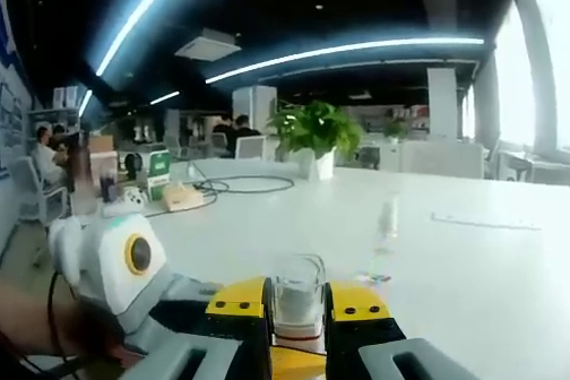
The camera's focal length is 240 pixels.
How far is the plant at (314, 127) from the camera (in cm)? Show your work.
Real span ≈ 20.9 cm
Endpoints: (312, 102), (318, 157)
Span in the image = √((318 - 312)² + (157 - 102)²) = 55 px
Distance from the camera = focal length × real span / span in the image = 240 × 20.9 / 55 = 91.2 cm
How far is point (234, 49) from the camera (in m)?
3.495
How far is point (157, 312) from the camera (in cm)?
12.4
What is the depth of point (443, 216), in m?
0.509
